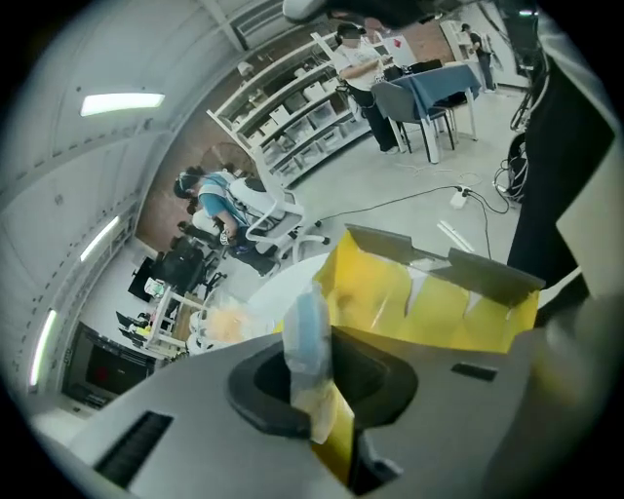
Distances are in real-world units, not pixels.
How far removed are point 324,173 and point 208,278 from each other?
316.6 cm

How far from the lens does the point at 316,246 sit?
132.8 cm

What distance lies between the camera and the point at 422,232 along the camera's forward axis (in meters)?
0.837

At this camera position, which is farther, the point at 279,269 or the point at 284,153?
the point at 284,153

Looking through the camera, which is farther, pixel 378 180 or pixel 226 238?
pixel 378 180

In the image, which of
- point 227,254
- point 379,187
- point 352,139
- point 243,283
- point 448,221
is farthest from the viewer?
point 227,254

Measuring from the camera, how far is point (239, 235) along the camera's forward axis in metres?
1.000

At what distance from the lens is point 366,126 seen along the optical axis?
1.926 m

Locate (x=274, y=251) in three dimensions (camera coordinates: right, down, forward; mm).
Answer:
(-415, 8, 1511)

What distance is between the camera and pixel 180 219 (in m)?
2.842

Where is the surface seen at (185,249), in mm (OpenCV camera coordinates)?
(-2787, -47, 2599)

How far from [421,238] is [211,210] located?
1.357 meters

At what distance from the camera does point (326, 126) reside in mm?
1882

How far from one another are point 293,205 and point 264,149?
1853 millimetres

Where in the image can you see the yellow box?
[429,304]

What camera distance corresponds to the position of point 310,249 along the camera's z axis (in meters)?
1.338

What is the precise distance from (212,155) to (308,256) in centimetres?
284.3

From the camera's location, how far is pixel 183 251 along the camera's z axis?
2.559 meters
